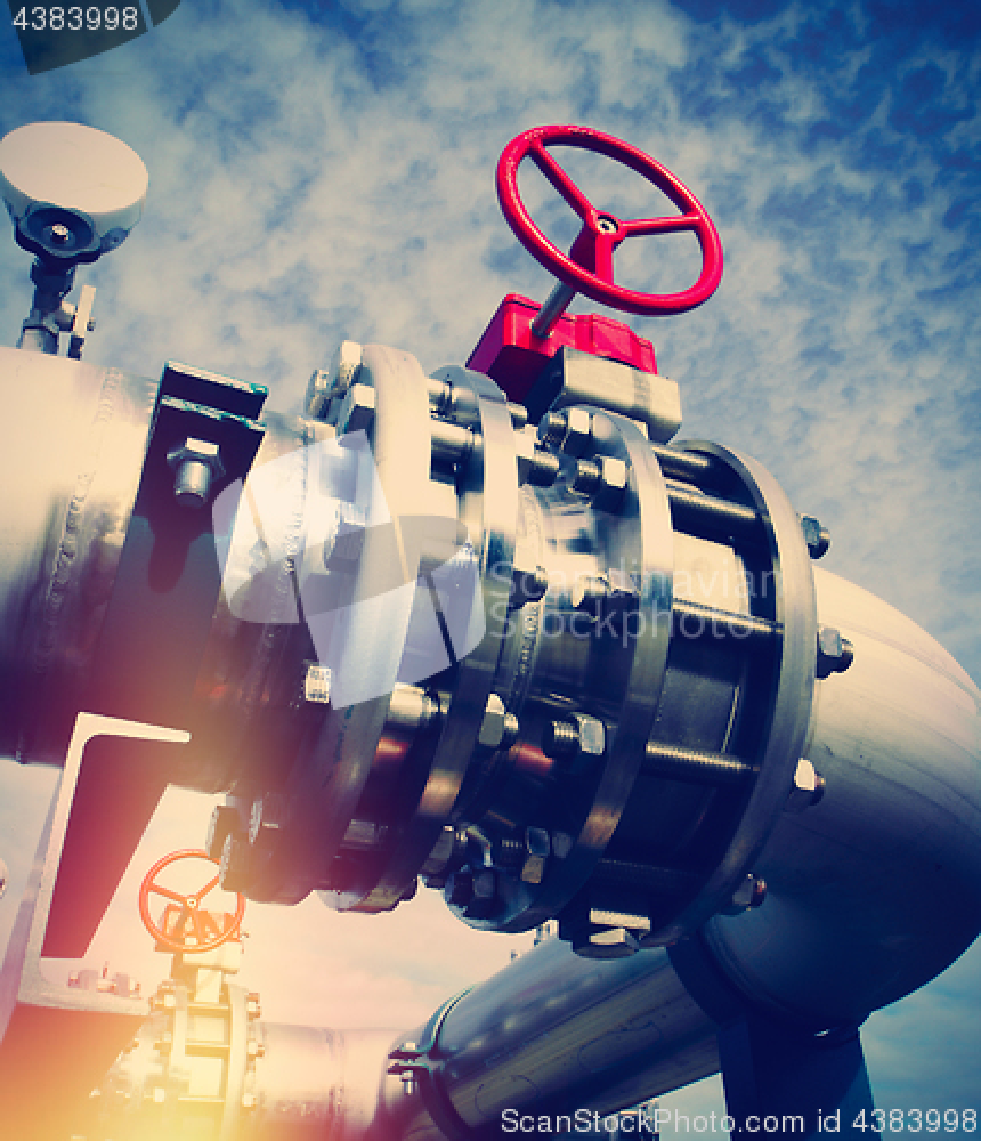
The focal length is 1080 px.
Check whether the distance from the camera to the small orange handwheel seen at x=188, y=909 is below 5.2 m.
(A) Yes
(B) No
A
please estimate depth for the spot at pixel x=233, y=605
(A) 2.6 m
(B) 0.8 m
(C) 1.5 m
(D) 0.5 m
C
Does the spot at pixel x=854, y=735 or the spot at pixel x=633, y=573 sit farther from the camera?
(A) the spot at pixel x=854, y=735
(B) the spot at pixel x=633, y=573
A
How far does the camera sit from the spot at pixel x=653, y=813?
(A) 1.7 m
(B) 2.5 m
A
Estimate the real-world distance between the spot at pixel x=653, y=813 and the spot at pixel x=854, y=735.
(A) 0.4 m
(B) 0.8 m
A
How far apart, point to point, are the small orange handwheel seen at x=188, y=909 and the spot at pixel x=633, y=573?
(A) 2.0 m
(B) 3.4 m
A
